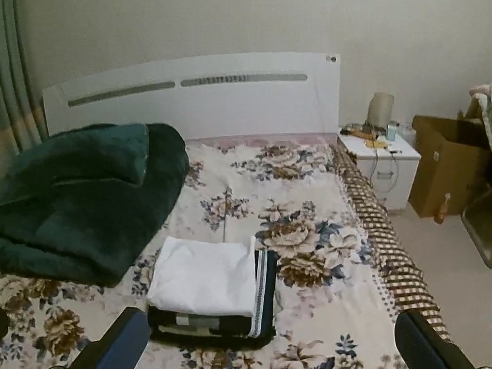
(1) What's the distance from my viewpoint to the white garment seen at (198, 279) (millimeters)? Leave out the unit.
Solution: 661
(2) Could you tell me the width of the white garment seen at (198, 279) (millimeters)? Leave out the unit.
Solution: 235
